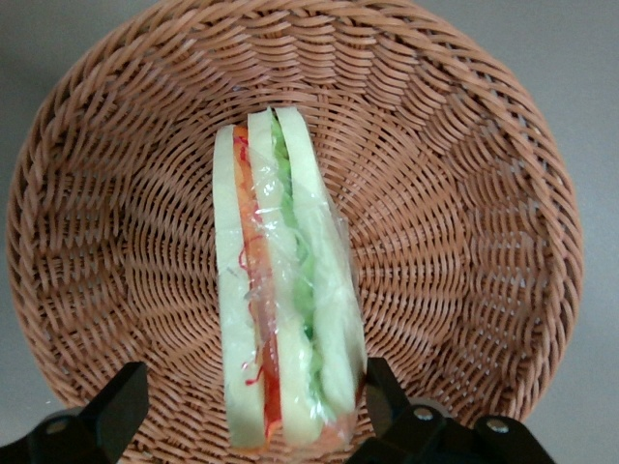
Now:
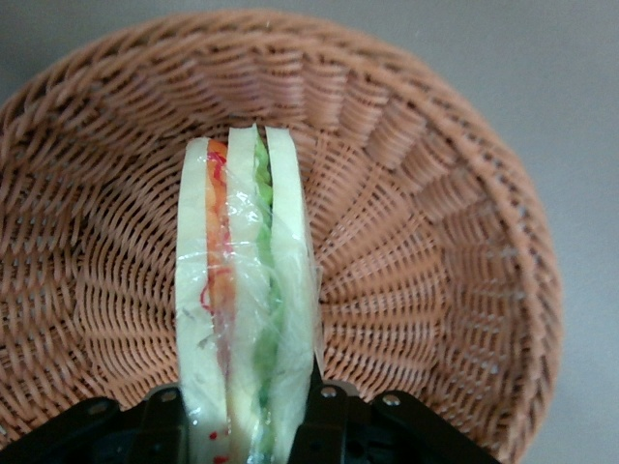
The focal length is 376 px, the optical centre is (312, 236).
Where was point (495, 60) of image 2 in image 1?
out of view
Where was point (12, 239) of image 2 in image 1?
[64, 235]
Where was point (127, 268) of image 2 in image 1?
[166, 247]
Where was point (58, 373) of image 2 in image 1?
[124, 351]
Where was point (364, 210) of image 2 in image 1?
[373, 154]
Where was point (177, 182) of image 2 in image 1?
[197, 160]
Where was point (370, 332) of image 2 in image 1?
[398, 269]
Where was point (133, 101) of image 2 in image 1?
[146, 90]
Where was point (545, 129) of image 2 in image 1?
[540, 43]
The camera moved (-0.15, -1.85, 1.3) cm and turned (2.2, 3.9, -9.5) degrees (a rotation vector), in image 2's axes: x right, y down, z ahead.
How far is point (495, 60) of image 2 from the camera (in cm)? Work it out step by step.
In image 1: out of view, so can't triangulate
Estimated depth ~ 20.2 cm
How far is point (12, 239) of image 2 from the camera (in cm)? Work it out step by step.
In image 1: (64, 235)
Lens distortion: small
With the camera's turn undone = (64, 235) rotated by (-2.2, -3.9, 9.5) degrees = (29, 205)
Parallax in y = 205 - 239 = -34 px
Pixels from centre = 205 - 236 = -31 px
Depth = (focal length * move down - pixels from centre * move ahead) / parallax = (376 * (-1.85) - (-31) * 1.3) / (-34) = (-695.6 - (-40.3)) / (-34) = -655.3 / (-34) = 19.3 cm
